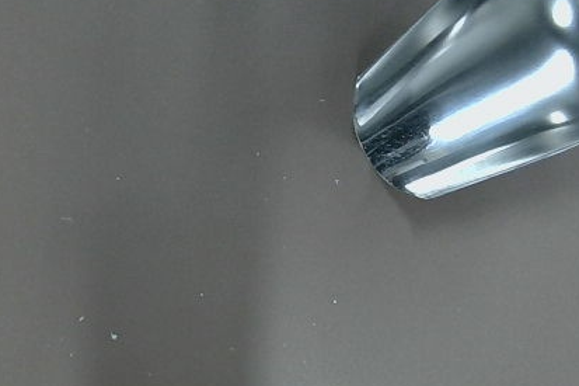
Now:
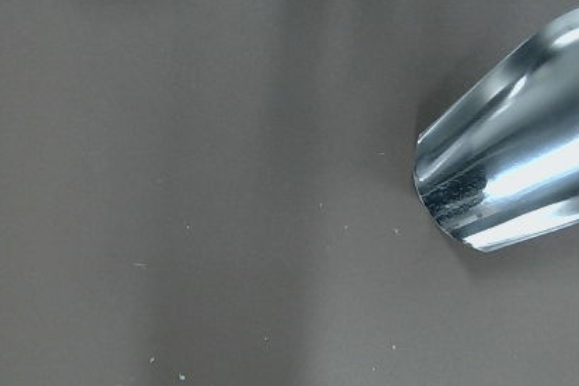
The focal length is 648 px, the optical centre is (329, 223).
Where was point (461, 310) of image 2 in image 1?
[404, 262]
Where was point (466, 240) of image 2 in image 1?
[406, 188]
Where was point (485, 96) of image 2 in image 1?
[424, 37]
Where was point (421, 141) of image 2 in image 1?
[359, 85]
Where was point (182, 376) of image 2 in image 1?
[115, 336]
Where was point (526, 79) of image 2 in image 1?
[466, 18]
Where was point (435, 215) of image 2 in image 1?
[375, 163]
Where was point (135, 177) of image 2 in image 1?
[60, 126]
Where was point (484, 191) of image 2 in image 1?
[425, 138]
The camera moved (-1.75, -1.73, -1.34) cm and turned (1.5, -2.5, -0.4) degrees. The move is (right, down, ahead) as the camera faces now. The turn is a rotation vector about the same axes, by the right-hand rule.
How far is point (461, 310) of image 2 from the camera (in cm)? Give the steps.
Same point in image 1: (404, 262)
Lens distortion: small
Corrected for the turn = (404, 262) rotated by (-1.5, 2.5, 0.4) degrees = (433, 280)
Shift in y = 280 − 310 = -30 px
Pixels from centre = 280 − 223 = 57 px
Depth = (focal length × move down − pixels from centre × move ahead) / shift = (648 × (-1.73) − 57 × (-1.34)) / (-30) = (-1121.04 − (-76.38)) / (-30) = -1044.66 / (-30) = 34.8 cm
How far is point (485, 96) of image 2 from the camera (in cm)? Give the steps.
Same point in image 1: (424, 37)
Lens distortion: small
Corrected for the turn = (424, 37) rotated by (-1.5, 2.5, 0.4) degrees = (454, 55)
Shift in y = 55 − 96 = -41 px
Pixels from centre = 55 − 223 = -168 px
Depth = (focal length × move down − pixels from centre × move ahead) / shift = (648 × (-1.73) − (-168) × (-1.34)) / (-41) = (-1121.04 − 225.12) / (-41) = -1346.16 / (-41) = 32.8 cm
